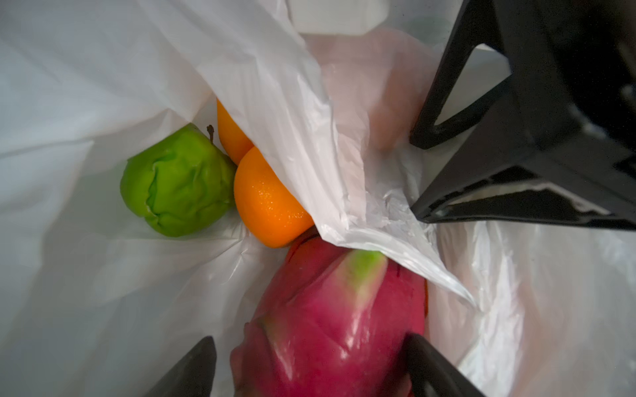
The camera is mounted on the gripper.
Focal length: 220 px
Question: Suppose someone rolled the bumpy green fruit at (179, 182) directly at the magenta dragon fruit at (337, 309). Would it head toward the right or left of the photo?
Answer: Right

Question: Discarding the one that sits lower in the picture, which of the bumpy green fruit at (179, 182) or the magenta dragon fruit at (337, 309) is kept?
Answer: The bumpy green fruit

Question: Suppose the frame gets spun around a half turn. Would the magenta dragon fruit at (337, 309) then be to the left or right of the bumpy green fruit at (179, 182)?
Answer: Left

